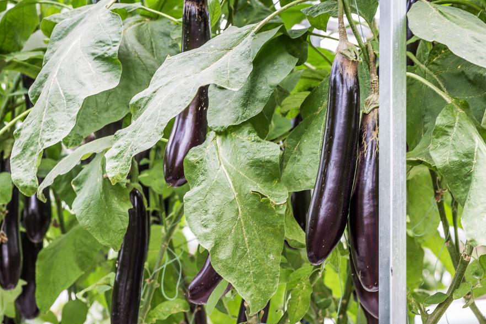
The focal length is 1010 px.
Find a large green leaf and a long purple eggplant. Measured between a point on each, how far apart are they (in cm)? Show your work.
Large green leaf: at (238, 209), depth ≈ 111.1 cm
Long purple eggplant: at (334, 160), depth ≈ 109.6 cm
Offset in the image plane ≈ 11.6 cm
Depth offset = 111.1 − 109.6 = 1.5 cm
Total distance = √(offset in the image plane² + depth offset²) = √(11.6² + 1.5²) = 11.7 cm
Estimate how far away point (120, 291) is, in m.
1.394
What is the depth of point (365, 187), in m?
1.094
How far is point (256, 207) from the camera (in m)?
1.114
